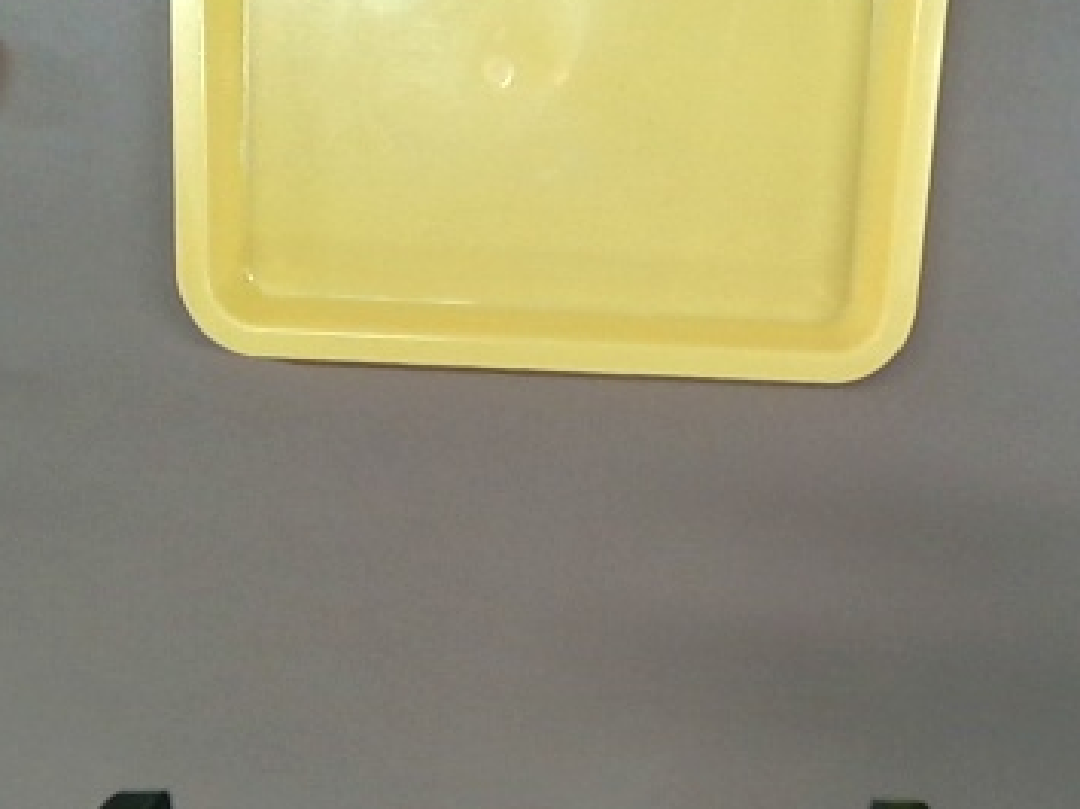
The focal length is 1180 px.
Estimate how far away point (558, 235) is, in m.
0.551
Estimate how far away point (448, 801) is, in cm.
59.5
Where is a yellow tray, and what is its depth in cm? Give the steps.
Location: (567, 53)
Edge pixels: (172, 36), (941, 73)
Span in pixels = sqrt((941 - 172)**2 + (73 - 36)**2) = 770 px
True span ~ 33.7 cm
Distance from the camera = focal length * true span / span in pixels = 1180 * 33.7 / 770 = 51.6 cm
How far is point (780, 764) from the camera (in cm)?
59.5
